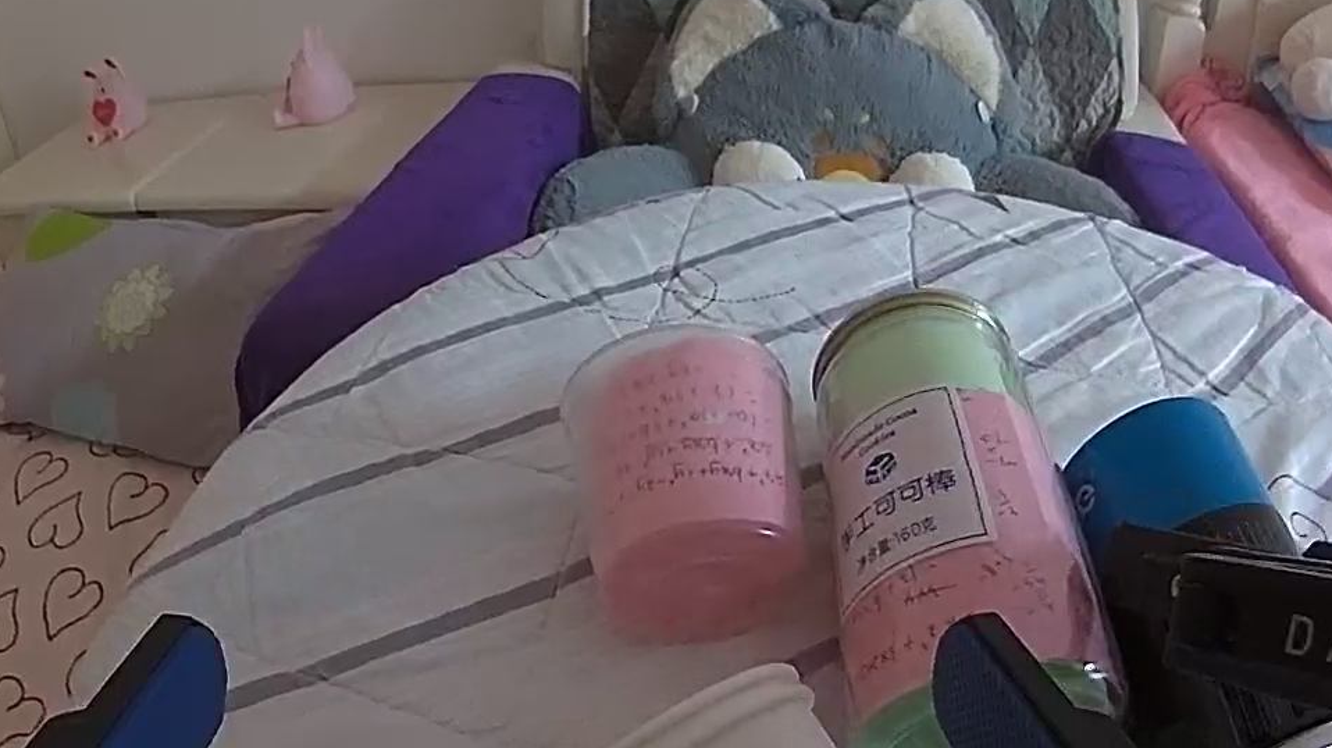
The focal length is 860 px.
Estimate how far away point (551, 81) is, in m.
0.974
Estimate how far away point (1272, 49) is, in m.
0.819
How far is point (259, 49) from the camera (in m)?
1.338
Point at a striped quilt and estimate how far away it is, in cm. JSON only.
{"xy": [380, 554], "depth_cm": 25.3}
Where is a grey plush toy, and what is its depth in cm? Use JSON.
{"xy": [766, 89], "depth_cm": 83.4}
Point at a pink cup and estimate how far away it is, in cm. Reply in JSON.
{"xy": [680, 416], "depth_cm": 21.7}
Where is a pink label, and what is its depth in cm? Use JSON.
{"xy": [1028, 573], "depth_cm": 15.8}
